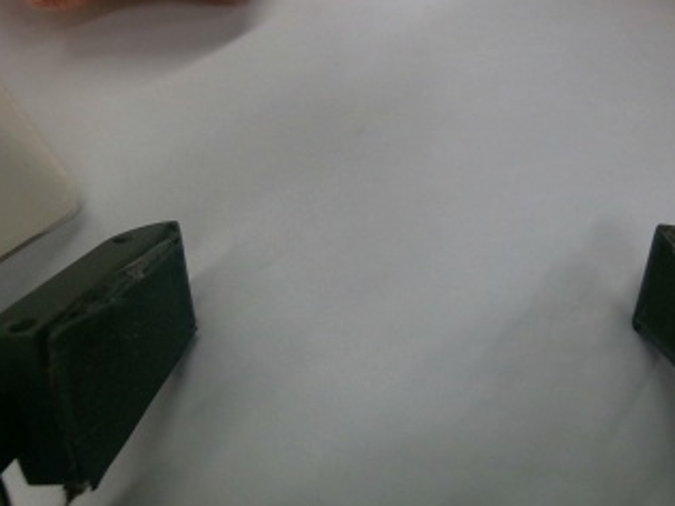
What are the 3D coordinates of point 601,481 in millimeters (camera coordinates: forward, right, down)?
(82, 49, 43)

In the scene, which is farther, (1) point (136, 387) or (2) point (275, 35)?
(2) point (275, 35)

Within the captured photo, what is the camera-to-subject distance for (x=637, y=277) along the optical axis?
0.319 feet

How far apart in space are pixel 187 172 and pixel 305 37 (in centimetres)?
5.1

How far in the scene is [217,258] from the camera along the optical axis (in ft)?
0.345

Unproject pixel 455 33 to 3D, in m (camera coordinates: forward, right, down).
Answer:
(0.128, 0.033, -0.062)

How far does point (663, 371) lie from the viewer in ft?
0.288

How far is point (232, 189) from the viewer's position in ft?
0.367

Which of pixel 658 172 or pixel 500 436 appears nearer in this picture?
pixel 500 436

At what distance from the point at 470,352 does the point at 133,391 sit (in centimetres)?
6.1

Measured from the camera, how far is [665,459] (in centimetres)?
8.2

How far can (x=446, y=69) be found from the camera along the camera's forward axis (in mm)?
123

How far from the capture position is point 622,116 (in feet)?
0.375

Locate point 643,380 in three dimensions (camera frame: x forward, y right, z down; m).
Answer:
(0.088, 0.062, 0.026)

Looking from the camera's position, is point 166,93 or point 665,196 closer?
point 665,196

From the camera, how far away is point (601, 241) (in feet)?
0.331

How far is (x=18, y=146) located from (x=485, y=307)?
0.096 meters

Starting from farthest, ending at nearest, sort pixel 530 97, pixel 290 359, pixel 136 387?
pixel 530 97, pixel 290 359, pixel 136 387

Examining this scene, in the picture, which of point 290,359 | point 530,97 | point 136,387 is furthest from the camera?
point 530,97

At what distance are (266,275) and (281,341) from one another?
1.5cm

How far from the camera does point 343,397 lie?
9.1cm

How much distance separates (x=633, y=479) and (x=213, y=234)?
9.9cm

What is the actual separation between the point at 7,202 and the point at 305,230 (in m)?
0.058
